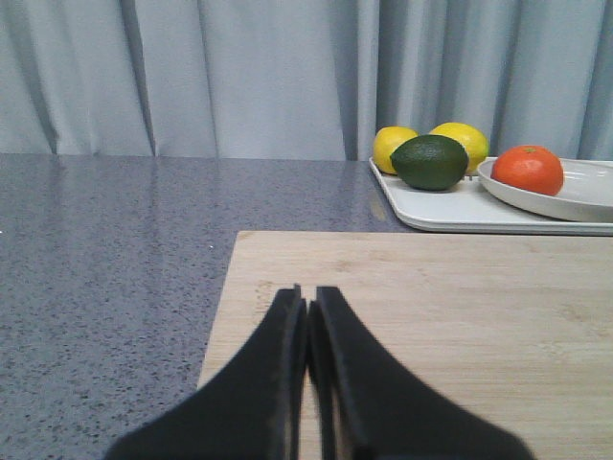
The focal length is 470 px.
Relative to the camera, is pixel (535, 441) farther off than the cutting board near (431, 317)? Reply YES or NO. NO
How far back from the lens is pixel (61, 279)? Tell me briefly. In camera coordinates, pixel (61, 279) has a depth of 33.9 centimetres.
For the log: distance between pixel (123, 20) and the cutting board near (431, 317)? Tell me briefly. The distance of pixel (123, 20) from the cutting board near (431, 317) is about 56.4 centimetres.
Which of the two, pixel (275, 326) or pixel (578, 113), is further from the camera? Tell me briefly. Seen from the camera, of pixel (275, 326) and pixel (578, 113) the further one is pixel (578, 113).
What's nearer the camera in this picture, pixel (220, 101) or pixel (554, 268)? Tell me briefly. Of pixel (220, 101) and pixel (554, 268), the lower depth value goes to pixel (554, 268).
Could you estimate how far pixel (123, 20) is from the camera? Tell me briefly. Looking through the camera, pixel (123, 20) is about 62.4 centimetres away.
